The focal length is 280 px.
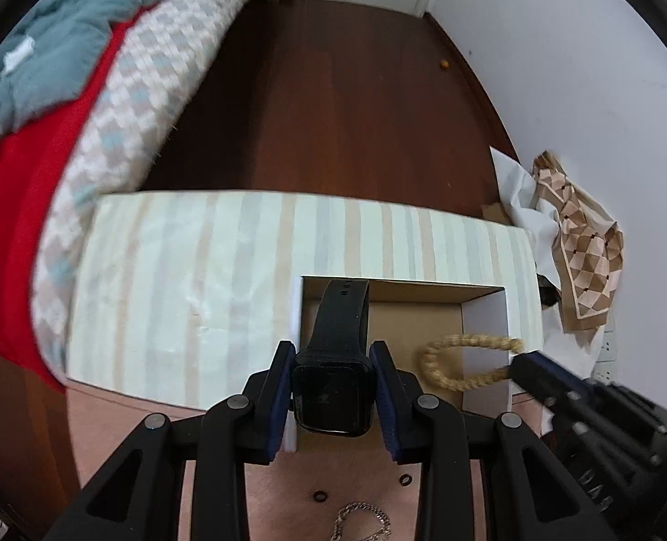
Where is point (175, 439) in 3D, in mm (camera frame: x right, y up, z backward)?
(-44, -47, -59)

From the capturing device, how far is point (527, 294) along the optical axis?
0.297m

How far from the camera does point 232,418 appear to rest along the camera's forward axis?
0.213ft

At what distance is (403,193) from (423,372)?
0.696 meters

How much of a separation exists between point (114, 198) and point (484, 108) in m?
1.441

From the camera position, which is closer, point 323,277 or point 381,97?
point 323,277

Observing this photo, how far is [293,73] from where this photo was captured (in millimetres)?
939

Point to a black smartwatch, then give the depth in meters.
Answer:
(332, 395), 0.100 meters

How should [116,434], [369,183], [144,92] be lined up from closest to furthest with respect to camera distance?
[116,434]
[144,92]
[369,183]

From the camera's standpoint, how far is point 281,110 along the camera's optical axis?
2.838 ft

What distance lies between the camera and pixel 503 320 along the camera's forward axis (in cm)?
20.6

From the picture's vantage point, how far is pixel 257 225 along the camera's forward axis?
26.5 centimetres

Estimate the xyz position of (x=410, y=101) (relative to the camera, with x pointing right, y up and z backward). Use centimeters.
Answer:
(32.0, 70.4, -98.9)

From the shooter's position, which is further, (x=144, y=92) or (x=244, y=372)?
(x=144, y=92)

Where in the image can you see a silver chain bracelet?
(361,532)

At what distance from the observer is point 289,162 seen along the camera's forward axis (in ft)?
2.640

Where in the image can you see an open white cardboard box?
(485,331)

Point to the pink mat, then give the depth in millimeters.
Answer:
[113,427], 182 millimeters

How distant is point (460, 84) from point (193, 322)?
5.159 feet

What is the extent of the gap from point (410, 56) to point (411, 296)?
1.491m

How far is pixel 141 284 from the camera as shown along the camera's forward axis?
22.8 centimetres
